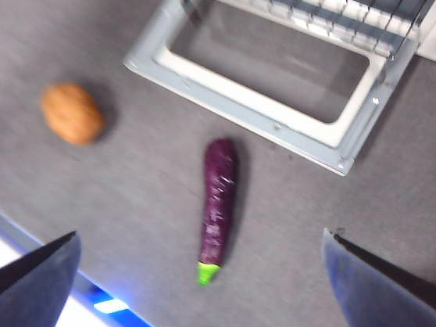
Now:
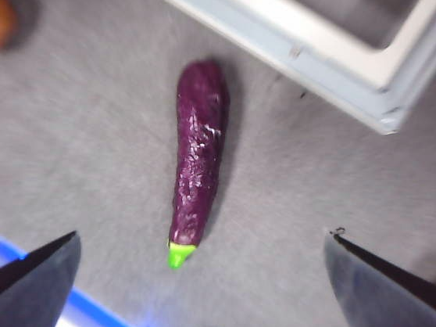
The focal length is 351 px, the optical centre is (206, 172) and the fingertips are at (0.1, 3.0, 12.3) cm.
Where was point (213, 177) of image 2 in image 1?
[229, 214]
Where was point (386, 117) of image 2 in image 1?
[340, 164]
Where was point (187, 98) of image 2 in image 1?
[209, 161]
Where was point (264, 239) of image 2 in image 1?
[270, 263]
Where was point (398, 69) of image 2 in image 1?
[344, 135]
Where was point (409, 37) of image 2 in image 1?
[349, 115]
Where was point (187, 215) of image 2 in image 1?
[211, 239]
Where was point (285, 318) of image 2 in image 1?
out of view
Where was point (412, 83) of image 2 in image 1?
[354, 142]
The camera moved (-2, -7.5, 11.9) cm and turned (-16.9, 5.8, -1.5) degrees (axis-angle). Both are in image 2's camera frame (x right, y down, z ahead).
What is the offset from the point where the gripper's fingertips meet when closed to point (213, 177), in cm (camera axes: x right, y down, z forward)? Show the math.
Match in image 1: (229, 214)
Lens distortion: small
Corrected for the turn = (229, 214) rotated by (16.9, -5.8, 1.5) degrees = (193, 110)
Parallax in y = 110 − 177 = -67 px
Pixels from centre = 110 − 172 = -62 px
Depth = (focal length × move down − pixels from centre × move ahead) / parallax = (351 × (-7.5) − (-62) × 11.9) / (-67) = (-2632.5 − (-737.8)) / (-67) = -1894.7 / (-67) = 28.3 cm
Right of the camera = (x − centre x) × depth / focal length = (213 − 206) × 28.3 / 351 = 0.6 cm
Down from the camera = (y − centre y) × depth / focal length = (177 − 172) × 28.3 / 351 = 0.4 cm
From the fingertips = (right, down, depth) − fingertips = (0.6, 0.4, 28.3) − (0.1, 3.0, 12.3) = (0.5, -2.6, 16.0) cm
Between the fingers? no
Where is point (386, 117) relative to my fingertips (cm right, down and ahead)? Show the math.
Match in image 1: (340, 164)
Lens distortion: small
Corrected for the turn = (340, 164) rotated by (16.9, -5.8, 1.5) degrees = (308, 62)
Parallax in x = 308 − 386 = -78 px
Pixels from centre = 308 − 206 = 102 px
Depth = (focal length × move right − pixels from centre × move ahead) / parallax = (351 × (-2) − 102 × 11.9) / (-78) = (-702 − 1213.8) / (-78) = -1915.8 / (-78) = 24.6 cm
Right of the camera = (x − centre x) × depth / focal length = (386 − 206) × 24.6 / 351 = 12.6 cm
Down from the camera = (y − centre y) × depth / focal length = (117 − 172) × 24.6 / 351 = -3.9 cm
From the fingertips = (right, down, depth) − fingertips = (12.6, -3.9, 24.6) − (0.1, 3.0, 12.3) = (12.5, -6.9, 12.3) cm
Between the fingers? no
